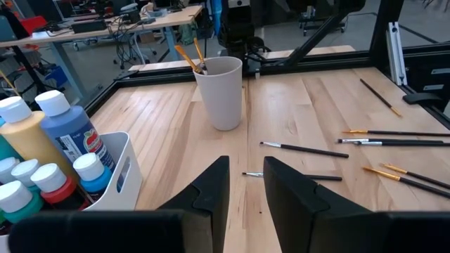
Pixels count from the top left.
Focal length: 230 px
lateral and vertical fingertip move to the white tub seen at (119, 179) - 14.6 cm to the left, 10.4 cm down
gripper advance to level with the white tub seen at (119, 179) - 15.1 cm
